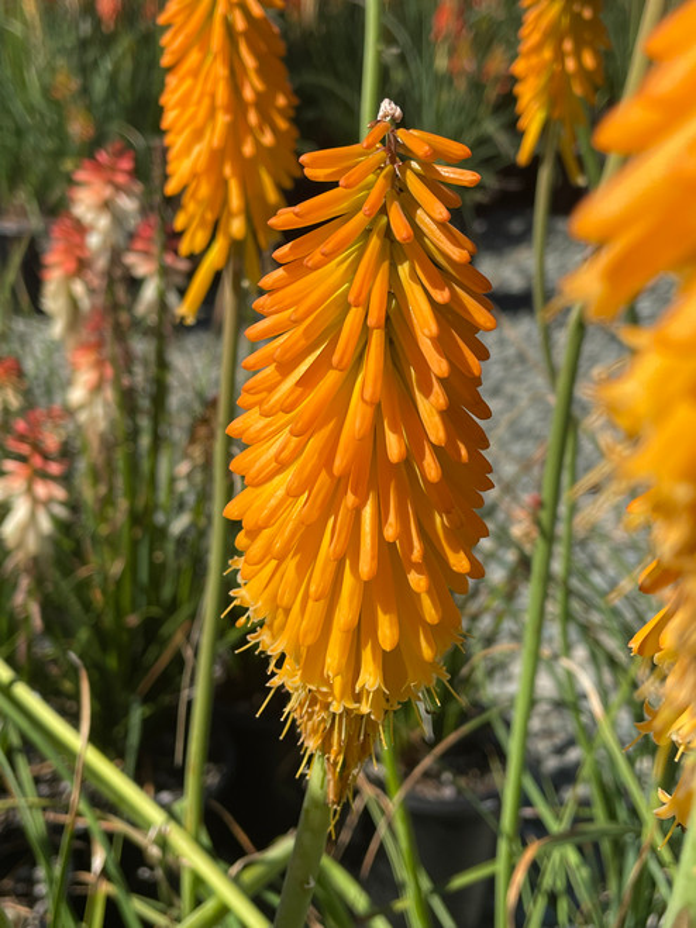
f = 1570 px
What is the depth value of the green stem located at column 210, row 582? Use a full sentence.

The scene depth at the green stem located at column 210, row 582 is 46.3 centimeters.

